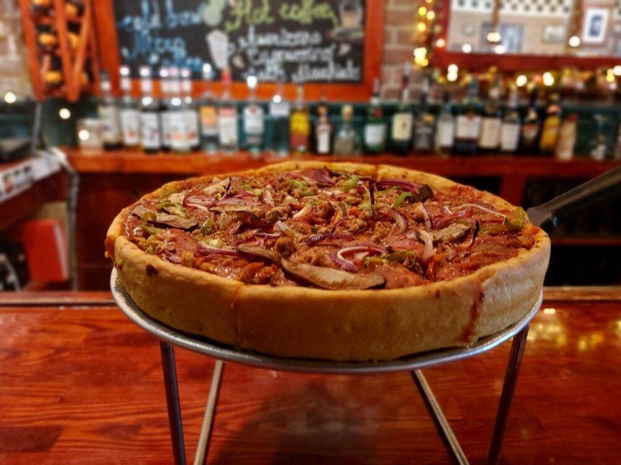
Whats the length of the sliced mushroom at pixel (333, 276)
approximately 0.083 m
wondering how long the pizza crust at pixel (333, 310) is
approximately 0.313 m
Next: overall length of the deep dish pizza at pixel (330, 261).
approximately 0.375 m
Let me check the distance from the pizza crust at pixel (333, 310) to the sliced mushroom at pixel (333, 276).
approximately 0.040 m
